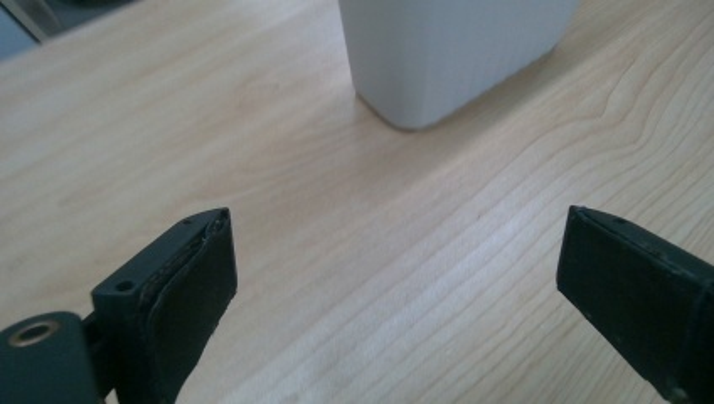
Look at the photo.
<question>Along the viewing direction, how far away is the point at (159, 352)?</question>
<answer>0.061 m</answer>
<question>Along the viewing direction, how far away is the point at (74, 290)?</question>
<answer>0.192 m</answer>
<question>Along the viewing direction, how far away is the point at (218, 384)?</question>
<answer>0.163 m</answer>
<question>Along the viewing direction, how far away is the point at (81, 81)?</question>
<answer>0.279 m</answer>
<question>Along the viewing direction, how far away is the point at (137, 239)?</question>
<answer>0.204 m</answer>
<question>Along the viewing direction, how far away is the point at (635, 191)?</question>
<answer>0.192 m</answer>
